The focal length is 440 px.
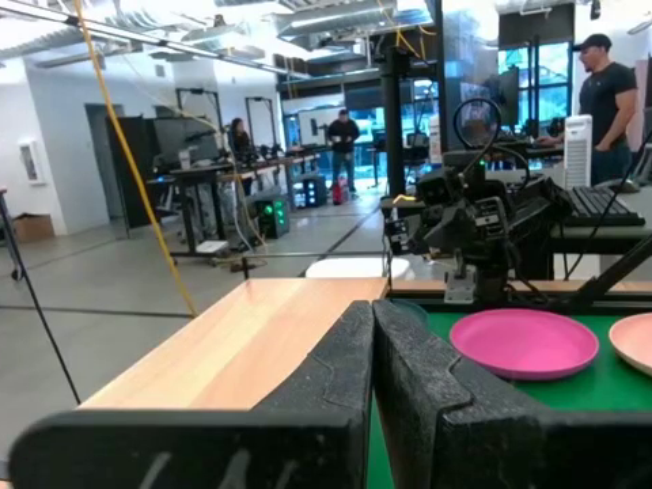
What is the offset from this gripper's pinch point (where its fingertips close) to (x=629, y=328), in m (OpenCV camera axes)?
(0.432, 0.102, 0.516)

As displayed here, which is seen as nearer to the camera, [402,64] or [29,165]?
[402,64]

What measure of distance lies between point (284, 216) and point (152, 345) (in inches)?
98.72

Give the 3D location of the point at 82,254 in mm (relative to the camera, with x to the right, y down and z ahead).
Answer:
(-2756, 115, 5007)

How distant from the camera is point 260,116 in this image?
18.038ft

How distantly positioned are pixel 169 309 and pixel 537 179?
9.296 feet

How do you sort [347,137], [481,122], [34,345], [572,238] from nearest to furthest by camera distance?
[572,238] < [481,122] < [34,345] < [347,137]

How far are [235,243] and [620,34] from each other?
15.561ft

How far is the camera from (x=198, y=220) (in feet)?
14.329

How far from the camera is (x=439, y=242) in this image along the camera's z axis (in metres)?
0.613

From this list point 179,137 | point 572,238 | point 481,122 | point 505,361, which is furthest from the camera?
point 179,137

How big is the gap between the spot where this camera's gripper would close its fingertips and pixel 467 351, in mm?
555

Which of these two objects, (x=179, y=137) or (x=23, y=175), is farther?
(x=23, y=175)

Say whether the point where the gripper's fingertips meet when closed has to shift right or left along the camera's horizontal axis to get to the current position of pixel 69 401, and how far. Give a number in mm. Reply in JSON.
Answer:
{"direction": "left", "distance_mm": 1245}

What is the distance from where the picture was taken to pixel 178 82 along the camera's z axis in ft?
17.873

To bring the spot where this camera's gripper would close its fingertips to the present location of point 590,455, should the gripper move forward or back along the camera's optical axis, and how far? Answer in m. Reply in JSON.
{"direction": "back", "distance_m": 0.074}

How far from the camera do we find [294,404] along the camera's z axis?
6.0 cm

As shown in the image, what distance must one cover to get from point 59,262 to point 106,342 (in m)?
2.532

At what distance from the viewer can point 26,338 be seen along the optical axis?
290.5 cm

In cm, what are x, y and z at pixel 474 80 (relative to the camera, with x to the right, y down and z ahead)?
(40.8, -44.8, 119.3)

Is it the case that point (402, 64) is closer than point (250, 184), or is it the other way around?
point (402, 64)

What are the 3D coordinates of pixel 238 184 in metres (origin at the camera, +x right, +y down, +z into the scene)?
(-0.847, -0.586, 4.291)

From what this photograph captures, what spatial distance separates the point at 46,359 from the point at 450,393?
308.8cm

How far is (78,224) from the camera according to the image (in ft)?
19.257

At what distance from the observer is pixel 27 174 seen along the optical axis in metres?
5.617

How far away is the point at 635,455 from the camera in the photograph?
0.115ft

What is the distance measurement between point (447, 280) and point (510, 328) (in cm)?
20.7
